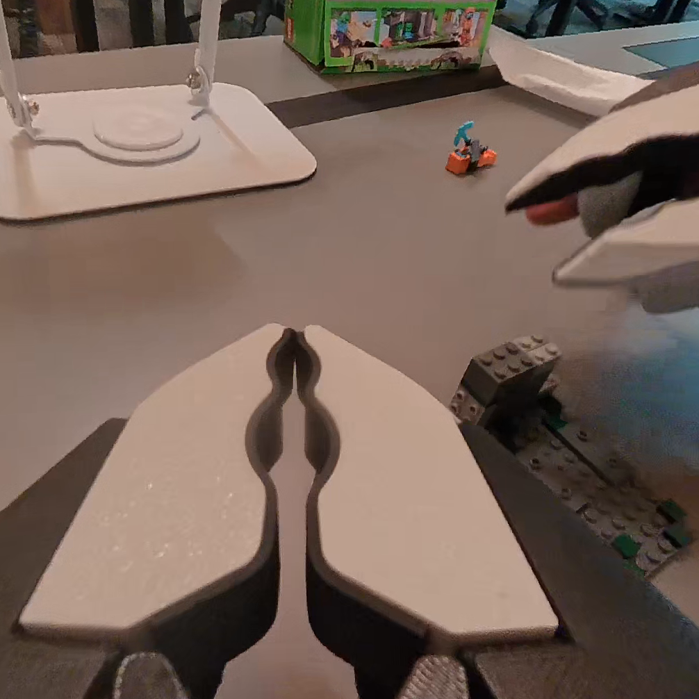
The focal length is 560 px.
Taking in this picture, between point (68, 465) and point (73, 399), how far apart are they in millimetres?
175

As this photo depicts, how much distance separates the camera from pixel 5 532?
6.9 cm

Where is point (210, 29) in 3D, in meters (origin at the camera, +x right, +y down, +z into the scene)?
(-0.105, -0.231, 0.409)

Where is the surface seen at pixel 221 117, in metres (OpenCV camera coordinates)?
(-0.105, -0.182, 0.443)

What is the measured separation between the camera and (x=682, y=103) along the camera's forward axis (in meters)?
0.240

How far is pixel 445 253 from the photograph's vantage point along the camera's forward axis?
367 millimetres

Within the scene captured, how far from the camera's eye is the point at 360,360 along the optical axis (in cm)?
11.3

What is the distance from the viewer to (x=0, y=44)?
0.324 metres

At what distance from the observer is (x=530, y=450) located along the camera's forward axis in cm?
26.1

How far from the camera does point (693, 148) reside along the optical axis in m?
0.235

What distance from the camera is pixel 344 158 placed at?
437 mm

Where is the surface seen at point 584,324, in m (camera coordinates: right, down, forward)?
(0.132, -0.013, 0.338)

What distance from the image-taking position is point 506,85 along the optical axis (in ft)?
1.978
